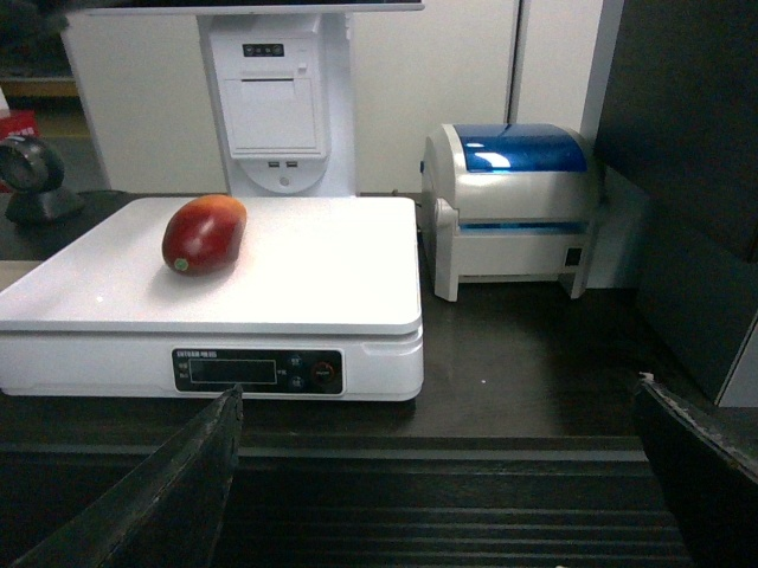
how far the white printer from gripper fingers 41.8cm
